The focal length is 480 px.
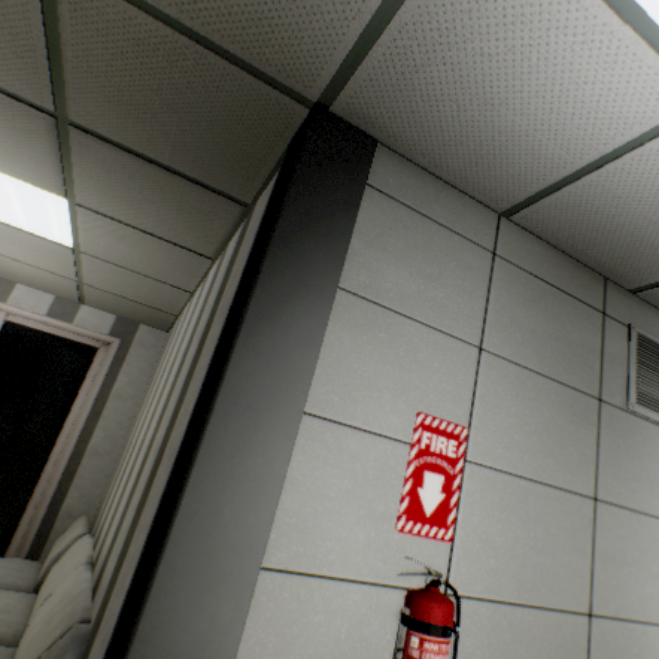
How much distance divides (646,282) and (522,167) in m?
1.15

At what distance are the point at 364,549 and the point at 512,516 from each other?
70 cm

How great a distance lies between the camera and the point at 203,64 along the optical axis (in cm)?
190

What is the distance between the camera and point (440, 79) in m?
1.63

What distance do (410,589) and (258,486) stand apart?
65 cm

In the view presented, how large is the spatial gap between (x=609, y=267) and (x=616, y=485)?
112cm

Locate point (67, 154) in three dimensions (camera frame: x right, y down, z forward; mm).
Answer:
(-1454, -999, 2873)

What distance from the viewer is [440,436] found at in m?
1.88

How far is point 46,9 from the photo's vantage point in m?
1.90

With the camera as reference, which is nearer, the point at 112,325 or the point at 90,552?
the point at 90,552

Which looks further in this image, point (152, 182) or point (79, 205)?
point (79, 205)

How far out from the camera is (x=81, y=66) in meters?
2.12

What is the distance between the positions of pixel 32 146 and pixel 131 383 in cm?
376

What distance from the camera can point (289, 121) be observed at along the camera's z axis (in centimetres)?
206

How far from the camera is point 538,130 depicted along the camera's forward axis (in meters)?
1.70

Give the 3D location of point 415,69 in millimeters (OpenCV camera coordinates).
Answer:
(307, -917, 1621)

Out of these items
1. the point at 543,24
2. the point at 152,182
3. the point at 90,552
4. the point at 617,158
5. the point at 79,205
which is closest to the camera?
the point at 543,24

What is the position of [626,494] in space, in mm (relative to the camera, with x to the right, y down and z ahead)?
(1504, 829, 2265)

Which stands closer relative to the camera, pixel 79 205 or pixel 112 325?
pixel 79 205

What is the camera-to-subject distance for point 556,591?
198cm

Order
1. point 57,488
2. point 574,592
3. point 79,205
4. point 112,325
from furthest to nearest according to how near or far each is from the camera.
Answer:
point 112,325 > point 57,488 > point 79,205 > point 574,592

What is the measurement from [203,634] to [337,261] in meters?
1.24

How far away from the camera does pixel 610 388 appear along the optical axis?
7.76 ft
